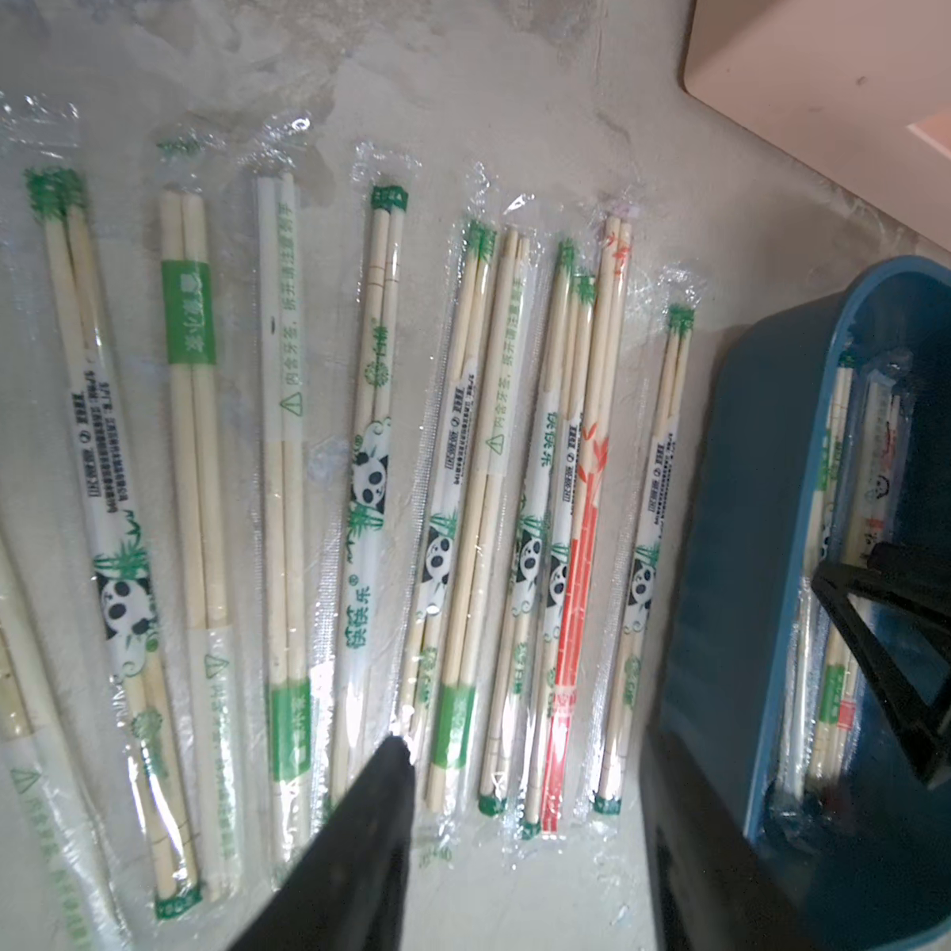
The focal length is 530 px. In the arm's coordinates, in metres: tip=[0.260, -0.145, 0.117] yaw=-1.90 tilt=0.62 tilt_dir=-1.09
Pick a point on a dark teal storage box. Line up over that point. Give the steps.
Dark teal storage box: pixel (881, 889)
Going straight down, the gripper lands at: (411, 611)
Error right in the picture ≈ 0.194 m
Error up in the picture ≈ -0.130 m
Picture right, in the arm's axes = (cos(yaw), sin(yaw)) = (cos(-1.90), sin(-1.90)) = (-0.323, -0.946)
Picture up, in the arm's axes = (-sin(yaw), cos(yaw)) = (0.946, -0.323)
Move = error right × picture right + error up × picture up = 0.194 × (-0.323, -0.946) + (-0.130) × (0.946, -0.323) = (-0.186, -0.142) m
New position = tip + move = (0.260, -0.145) + (-0.186, -0.142) = (0.074, -0.287) m
Distance to move = √((-0.186)² + (-0.142)²) = 0.234 m
Lined up already (within 0.02 m)? 0.234 ≥ 0.02, so no
